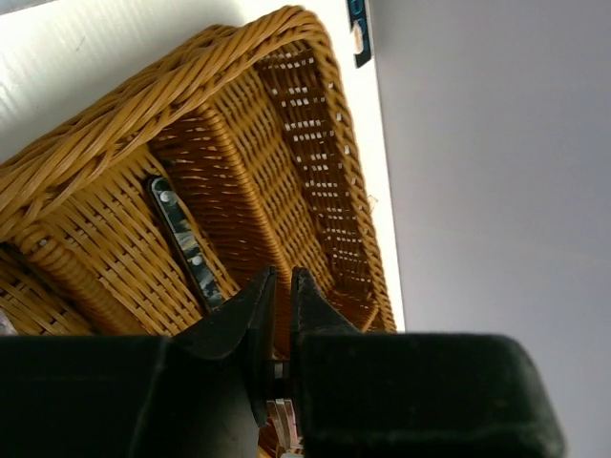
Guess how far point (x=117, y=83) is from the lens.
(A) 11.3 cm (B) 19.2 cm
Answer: B
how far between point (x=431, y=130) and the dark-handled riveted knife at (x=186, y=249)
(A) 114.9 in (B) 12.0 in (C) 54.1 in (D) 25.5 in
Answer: B
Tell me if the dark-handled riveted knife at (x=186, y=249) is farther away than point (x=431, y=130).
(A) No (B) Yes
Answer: A
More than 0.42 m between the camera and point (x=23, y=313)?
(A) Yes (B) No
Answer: B
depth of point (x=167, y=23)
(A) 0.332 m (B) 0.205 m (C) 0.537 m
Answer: B
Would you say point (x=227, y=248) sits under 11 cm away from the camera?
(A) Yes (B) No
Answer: B
